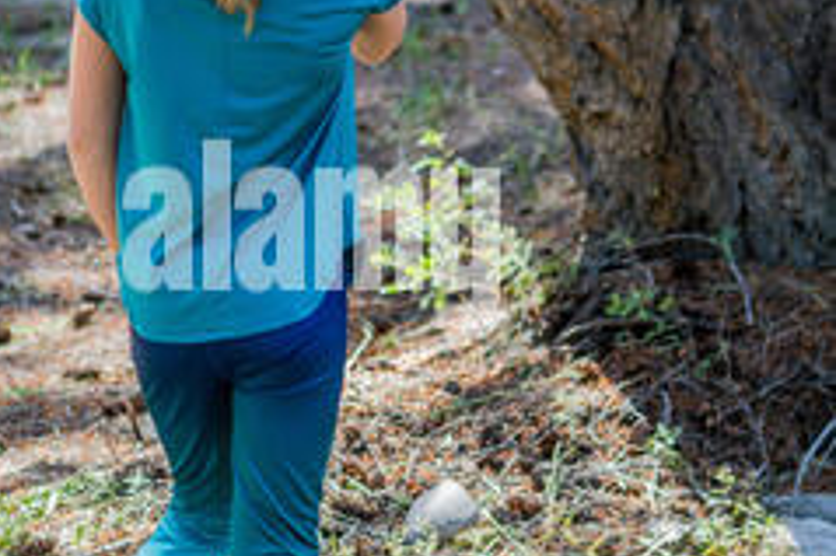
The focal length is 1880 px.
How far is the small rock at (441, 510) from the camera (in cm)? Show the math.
Edges: (406, 516), (477, 516)
True size ≈ 14.3 cm
Size in pixels = 477 - 406 = 71 px
Depth = focal length * true size / size in pixels = 1880 * 14.3 / 71 = 378.6 cm
